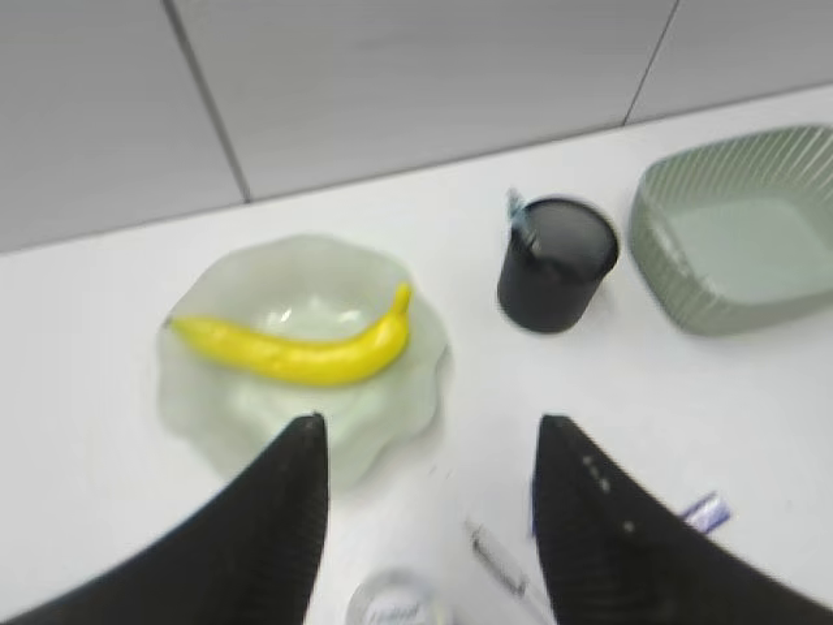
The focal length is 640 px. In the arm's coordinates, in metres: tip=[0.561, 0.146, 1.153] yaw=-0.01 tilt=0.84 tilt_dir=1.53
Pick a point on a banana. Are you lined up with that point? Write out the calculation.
Banana: at (322, 363)
Where the gripper would land if it went straight down: (404, 578)
Gap right in the image: about -0.065 m
Gap up in the image: about 0.149 m
Image right, in the arm's axes = (cos(yaw), sin(yaw)) = (cos(-0.01), sin(-0.01)) = (1.000, -0.010)
Image up, in the arm's axes = (-sin(yaw), cos(yaw)) = (0.010, 1.000)
Move = gap right * image right + gap up * image up = -0.065 * (1.000, -0.010) + 0.149 * (0.010, 1.000) = (-0.064, 0.150) m
New position = tip + move = (0.561, 0.146) + (-0.064, 0.150) = (0.497, 0.296) m
Length of the move = sqrt((-0.064)^2 + 0.150^2) = 0.163 m
Lined up (within 0.02 m)? 0.163 >= 0.02, so no
